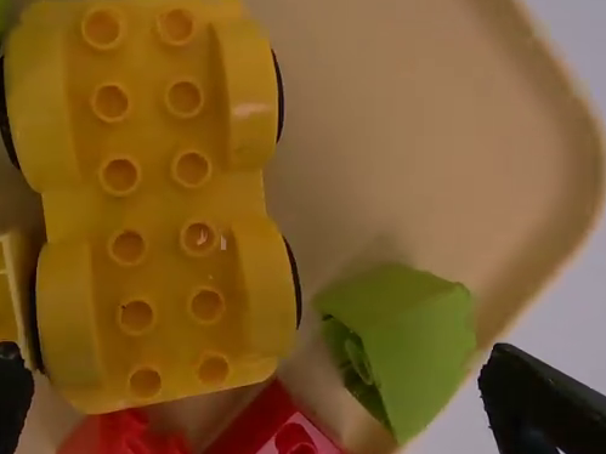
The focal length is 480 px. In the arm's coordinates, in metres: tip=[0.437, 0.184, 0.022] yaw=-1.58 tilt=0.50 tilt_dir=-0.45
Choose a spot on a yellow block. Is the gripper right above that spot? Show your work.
Yellow block: pixel (145, 97)
Going straight down, the gripper lands at: (234, 341)
Error right in the image ~ -0.021 m
Error up in the image ~ 0.058 m
Image right, in the arm's axes = (cos(yaw), sin(yaw)) = (cos(-1.58), sin(-1.58)) = (-0.009, -1.000)
Image up, in the arm's axes = (-sin(yaw), cos(yaw)) = (1.000, -0.009)
Move = error right * image right + error up * image up = -0.021 * (-0.009, -1.000) + 0.058 * (1.000, -0.009) = (0.058, 0.020) m
Goal = tip + move = (0.437, 0.184) + (0.058, 0.020) = (0.495, 0.204) m
Length of the move = sqrt(0.058**2 + 0.020**2) = 0.061 m
Lined up (within 0.02 m)? 0.061 >= 0.02, so no
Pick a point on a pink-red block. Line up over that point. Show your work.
Pink-red block: pixel (112, 449)
Going straight down, the gripper lands at: (234, 341)
Error right in the image ~ -0.029 m
Error up in the image ~ -0.024 m
Image right, in the arm's axes = (cos(yaw), sin(yaw)) = (cos(-1.58), sin(-1.58)) = (-0.009, -1.000)
Image up, in the arm's axes = (-sin(yaw), cos(yaw)) = (1.000, -0.009)
Move = error right * image right + error up * image up = -0.029 * (-0.009, -1.000) + (-0.024) * (1.000, -0.009) = (-0.024, 0.029) m
Goal = tip + move = (0.437, 0.184) + (-0.024, 0.029) = (0.413, 0.213) m
Length of the move = sqrt((-0.024)**2 + 0.029**2) = 0.038 m
Already lined up (within 0.02 m)? 0.038 >= 0.02, so no
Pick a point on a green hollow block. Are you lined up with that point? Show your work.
Green hollow block: pixel (398, 328)
Going straight down, the gripper lands at: (234, 341)
Error right in the image ~ 0.041 m
Error up in the image ~ 0.001 m
Image right, in the arm's axes = (cos(yaw), sin(yaw)) = (cos(-1.58), sin(-1.58)) = (-0.009, -1.000)
Image up, in the arm's axes = (-sin(yaw), cos(yaw)) = (1.000, -0.009)
Move = error right * image right + error up * image up = 0.041 * (-0.009, -1.000) + 0.001 * (1.000, -0.009) = (0.001, -0.041) m
Goal = tip + move = (0.437, 0.184) + (0.001, -0.041) = (0.438, 0.143) m
Length of the move = sqrt(0.001**2 + (-0.041)**2) = 0.041 m
Lined up (within 0.02 m)? 0.041 >= 0.02, so no
